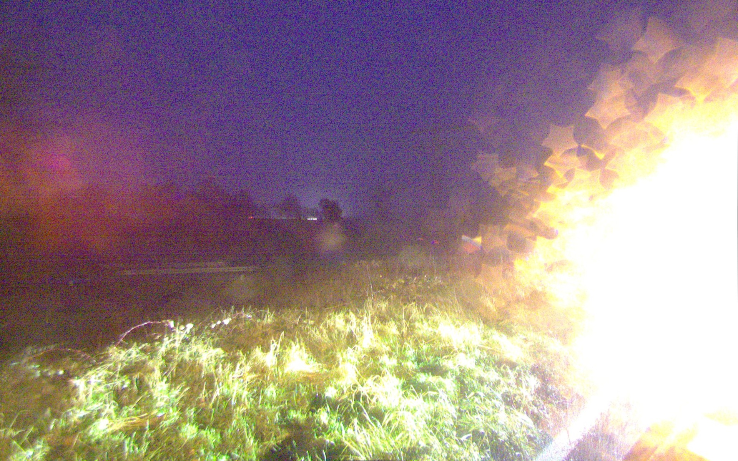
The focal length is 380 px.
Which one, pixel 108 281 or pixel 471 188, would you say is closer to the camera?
pixel 471 188

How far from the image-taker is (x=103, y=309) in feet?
70.8

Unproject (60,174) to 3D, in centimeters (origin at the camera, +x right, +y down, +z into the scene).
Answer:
(-2196, -359, 2756)

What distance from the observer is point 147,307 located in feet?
82.3

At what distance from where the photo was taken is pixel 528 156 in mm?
2303

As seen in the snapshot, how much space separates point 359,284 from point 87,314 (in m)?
17.2

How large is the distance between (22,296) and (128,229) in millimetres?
58868

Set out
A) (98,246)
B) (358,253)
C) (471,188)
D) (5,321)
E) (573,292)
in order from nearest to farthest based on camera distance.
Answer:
(471,188) → (573,292) → (5,321) → (358,253) → (98,246)

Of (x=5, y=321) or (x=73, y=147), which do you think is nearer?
(x=5, y=321)

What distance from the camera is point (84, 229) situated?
67798 mm

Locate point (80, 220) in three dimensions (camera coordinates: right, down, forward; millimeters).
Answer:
(-50490, -955, 68067)

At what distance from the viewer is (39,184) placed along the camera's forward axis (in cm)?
2871

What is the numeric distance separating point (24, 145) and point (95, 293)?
31.2 ft

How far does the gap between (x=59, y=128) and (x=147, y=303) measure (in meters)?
11.6

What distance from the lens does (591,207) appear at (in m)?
26.7

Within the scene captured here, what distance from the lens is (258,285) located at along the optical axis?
19774 mm

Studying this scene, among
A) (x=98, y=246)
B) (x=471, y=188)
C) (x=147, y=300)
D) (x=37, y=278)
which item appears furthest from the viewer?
(x=98, y=246)

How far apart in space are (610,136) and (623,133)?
2.24 metres

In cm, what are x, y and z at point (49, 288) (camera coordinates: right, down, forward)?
(-2004, 381, 2429)

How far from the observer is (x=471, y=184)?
250 cm

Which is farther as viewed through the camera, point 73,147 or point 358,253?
point 358,253

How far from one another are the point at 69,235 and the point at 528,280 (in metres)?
78.6

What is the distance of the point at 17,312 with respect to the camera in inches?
701
